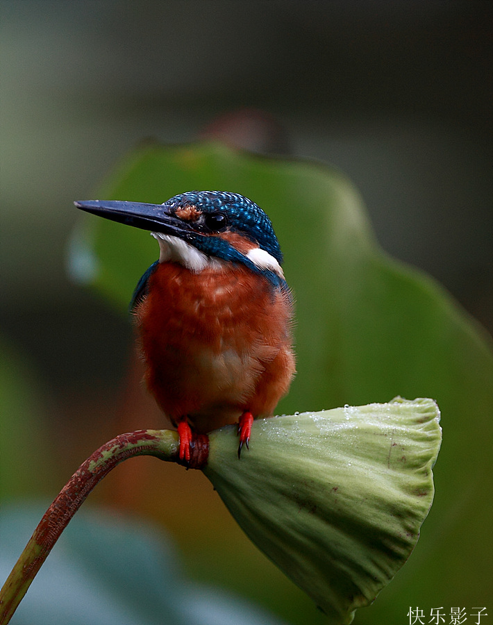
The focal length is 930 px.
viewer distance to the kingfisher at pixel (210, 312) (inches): 13.0
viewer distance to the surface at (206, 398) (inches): 13.4
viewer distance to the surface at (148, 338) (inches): 13.4
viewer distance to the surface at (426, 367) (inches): 15.5
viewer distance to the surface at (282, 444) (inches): 12.2
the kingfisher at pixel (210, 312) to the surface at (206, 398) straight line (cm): 3.3
